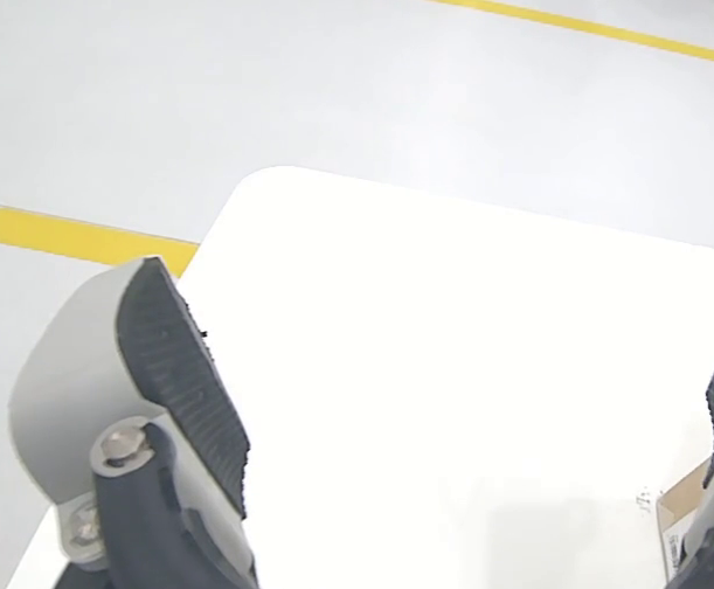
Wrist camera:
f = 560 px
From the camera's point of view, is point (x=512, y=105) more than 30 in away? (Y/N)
Y
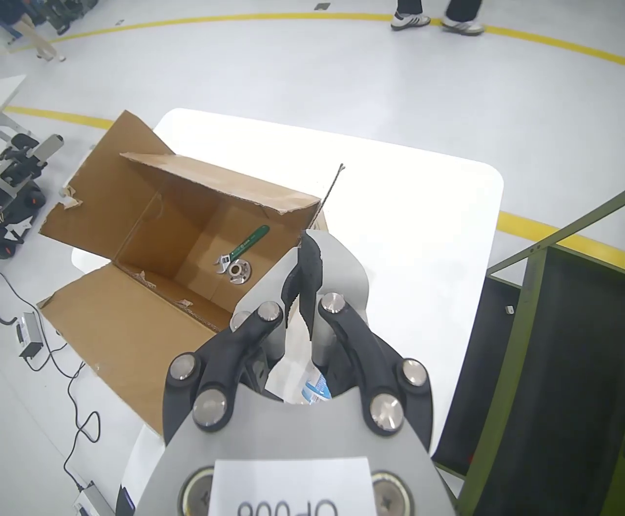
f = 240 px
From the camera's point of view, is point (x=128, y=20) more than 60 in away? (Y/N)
Y
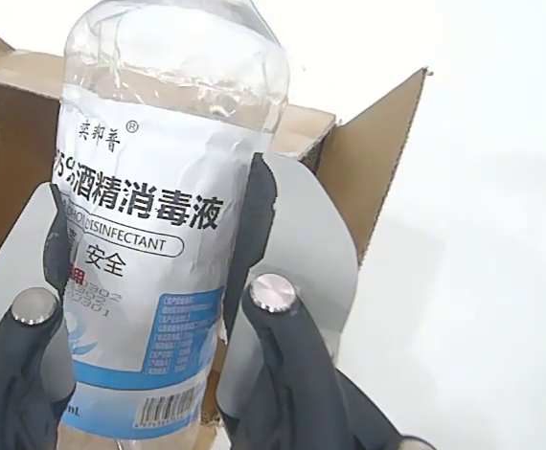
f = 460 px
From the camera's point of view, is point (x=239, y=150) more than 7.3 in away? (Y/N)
N
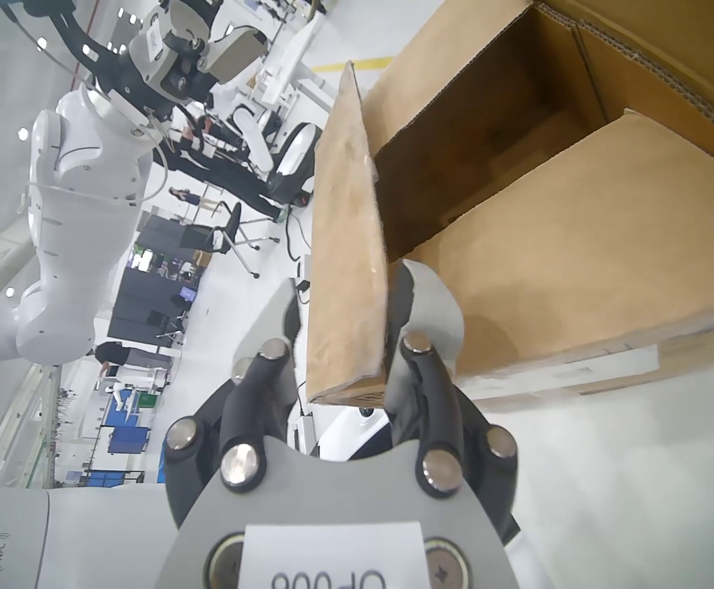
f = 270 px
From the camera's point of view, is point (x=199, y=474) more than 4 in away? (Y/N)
N
